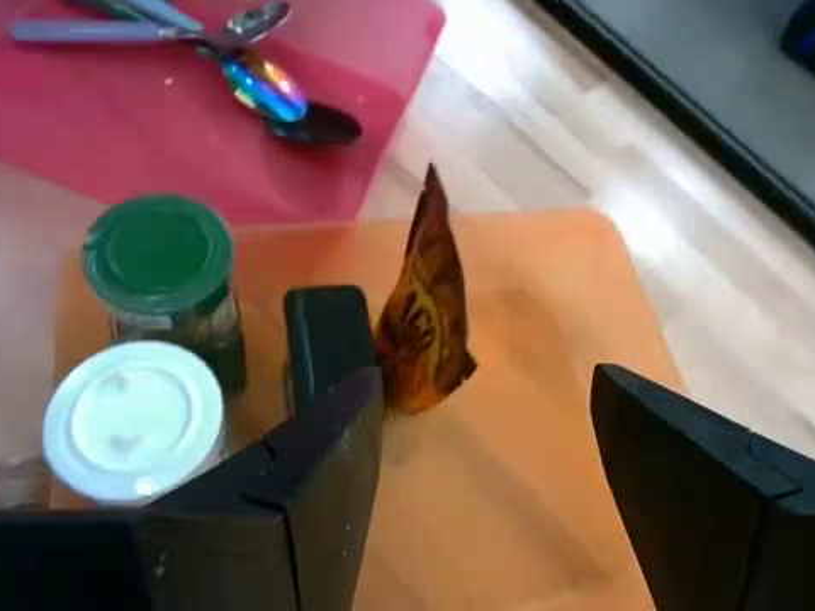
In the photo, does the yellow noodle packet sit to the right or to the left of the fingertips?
left

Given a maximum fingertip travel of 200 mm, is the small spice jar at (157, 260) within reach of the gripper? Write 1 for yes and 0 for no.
1

